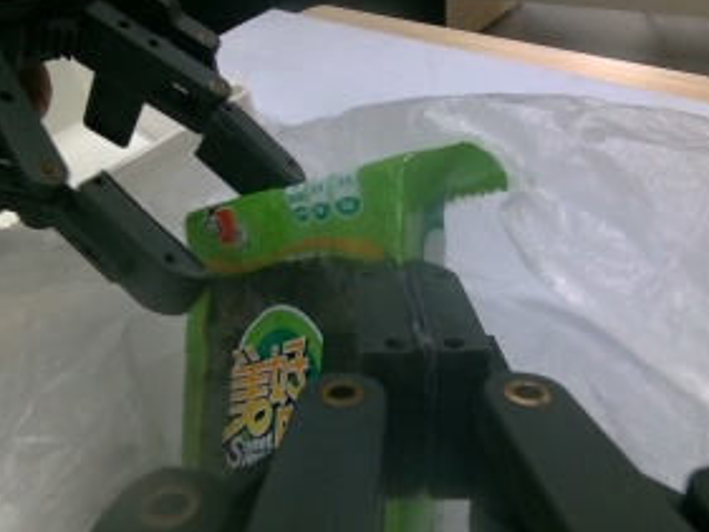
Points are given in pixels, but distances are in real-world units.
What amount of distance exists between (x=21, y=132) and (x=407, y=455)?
135mm

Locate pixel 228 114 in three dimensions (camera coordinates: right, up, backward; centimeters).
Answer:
(-4.6, 5.5, -19.9)

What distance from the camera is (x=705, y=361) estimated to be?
210mm

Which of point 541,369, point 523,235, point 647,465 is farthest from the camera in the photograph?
point 523,235

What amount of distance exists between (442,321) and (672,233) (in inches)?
8.80

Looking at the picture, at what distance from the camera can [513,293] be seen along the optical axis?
25.5 centimetres

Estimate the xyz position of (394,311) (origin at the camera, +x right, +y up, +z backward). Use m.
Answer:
(0.006, -0.007, -0.088)

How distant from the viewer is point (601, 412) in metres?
0.205

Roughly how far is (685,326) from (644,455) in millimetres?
63

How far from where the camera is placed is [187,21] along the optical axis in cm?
20.7

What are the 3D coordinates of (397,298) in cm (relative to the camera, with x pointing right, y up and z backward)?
(0.7, -0.6, -9.2)

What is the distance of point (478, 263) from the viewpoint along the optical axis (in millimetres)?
274

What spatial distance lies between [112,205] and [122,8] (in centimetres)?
9.2

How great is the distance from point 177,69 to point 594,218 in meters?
0.208

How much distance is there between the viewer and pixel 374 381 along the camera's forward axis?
0.072 metres

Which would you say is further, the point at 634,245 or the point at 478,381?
the point at 634,245

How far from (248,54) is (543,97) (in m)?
0.303

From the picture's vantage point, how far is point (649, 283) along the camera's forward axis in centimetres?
24.2

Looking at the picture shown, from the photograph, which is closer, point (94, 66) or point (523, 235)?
point (94, 66)

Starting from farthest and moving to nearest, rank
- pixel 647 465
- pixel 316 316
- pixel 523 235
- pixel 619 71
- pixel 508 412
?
pixel 619 71, pixel 523 235, pixel 647 465, pixel 316 316, pixel 508 412

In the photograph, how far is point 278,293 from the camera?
0.470 feet

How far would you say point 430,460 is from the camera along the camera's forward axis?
78 mm

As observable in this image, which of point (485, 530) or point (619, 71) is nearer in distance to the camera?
point (485, 530)
